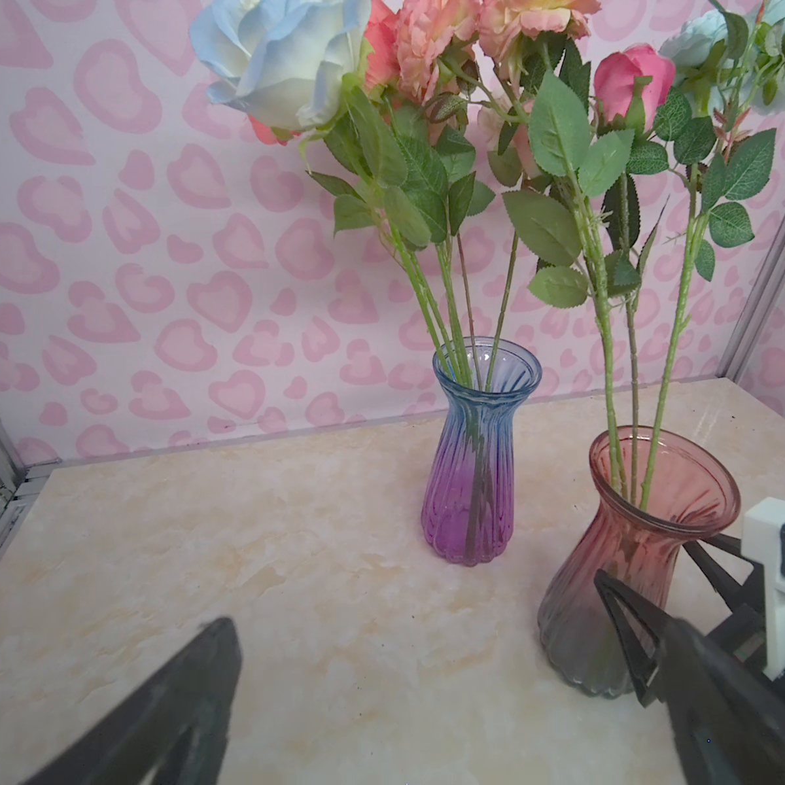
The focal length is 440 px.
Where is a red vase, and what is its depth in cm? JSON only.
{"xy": [629, 543], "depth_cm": 30.8}
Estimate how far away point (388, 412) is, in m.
0.717
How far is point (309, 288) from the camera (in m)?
0.583
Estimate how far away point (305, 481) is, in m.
0.575
